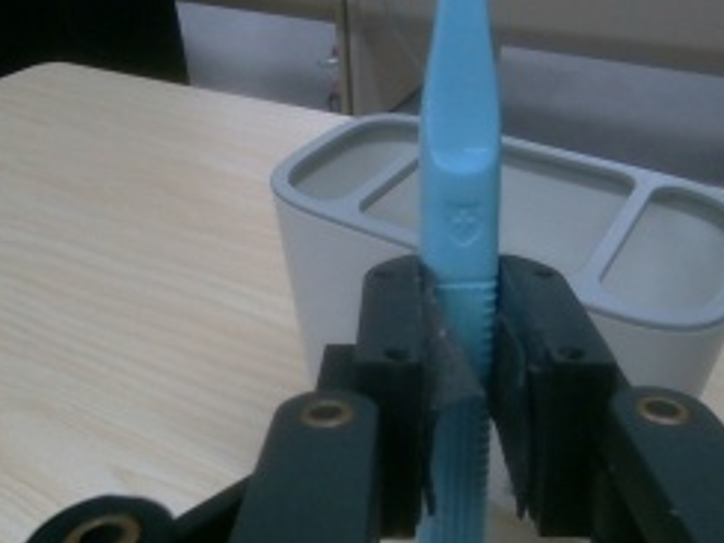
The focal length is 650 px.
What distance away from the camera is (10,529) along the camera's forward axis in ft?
0.80

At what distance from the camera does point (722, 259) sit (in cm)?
19.3

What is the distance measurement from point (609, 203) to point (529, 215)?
32 mm

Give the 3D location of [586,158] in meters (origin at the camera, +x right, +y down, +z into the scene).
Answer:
(0.079, -0.040, 0.223)

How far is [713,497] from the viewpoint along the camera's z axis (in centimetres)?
5.5

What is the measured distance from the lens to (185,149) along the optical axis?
1.567 feet

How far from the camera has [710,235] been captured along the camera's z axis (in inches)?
7.90

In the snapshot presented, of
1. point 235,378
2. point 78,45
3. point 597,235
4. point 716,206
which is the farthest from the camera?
point 78,45

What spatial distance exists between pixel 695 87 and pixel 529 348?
7.645ft

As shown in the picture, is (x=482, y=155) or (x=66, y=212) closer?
(x=482, y=155)

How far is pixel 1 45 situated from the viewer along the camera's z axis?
1.33 meters

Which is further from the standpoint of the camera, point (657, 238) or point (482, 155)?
point (657, 238)

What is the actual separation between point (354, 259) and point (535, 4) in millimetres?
1400

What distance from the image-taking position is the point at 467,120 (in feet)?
0.30

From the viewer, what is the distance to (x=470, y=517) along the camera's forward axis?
0.10 metres

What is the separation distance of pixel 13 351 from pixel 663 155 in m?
1.75

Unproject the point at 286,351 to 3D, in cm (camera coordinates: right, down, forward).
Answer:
(-3.5, 3.8, 31.1)

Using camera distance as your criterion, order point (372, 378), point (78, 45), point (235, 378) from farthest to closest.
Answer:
point (78, 45), point (235, 378), point (372, 378)

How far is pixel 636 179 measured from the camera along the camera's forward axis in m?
0.21

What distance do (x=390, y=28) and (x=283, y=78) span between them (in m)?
0.68

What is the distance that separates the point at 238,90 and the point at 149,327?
192.3cm

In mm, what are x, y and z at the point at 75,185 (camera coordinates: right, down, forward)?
(-190, -58, 441)

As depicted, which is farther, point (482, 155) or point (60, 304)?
point (60, 304)
